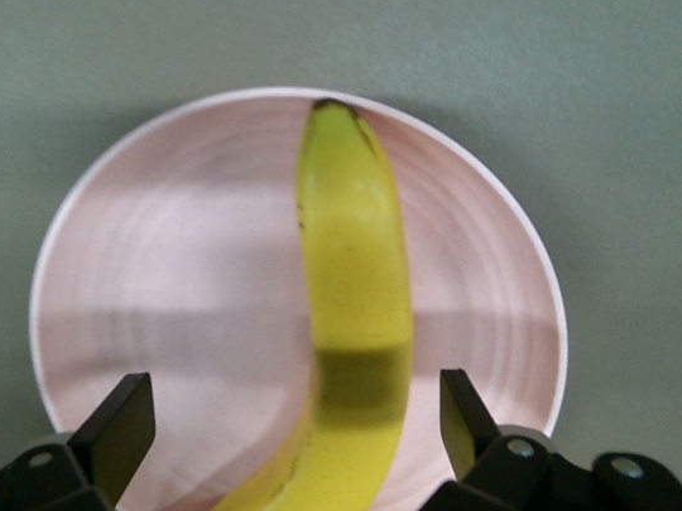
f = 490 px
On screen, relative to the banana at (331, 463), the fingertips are higher.
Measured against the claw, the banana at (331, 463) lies right.
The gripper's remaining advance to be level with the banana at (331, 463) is 0.006 meters.
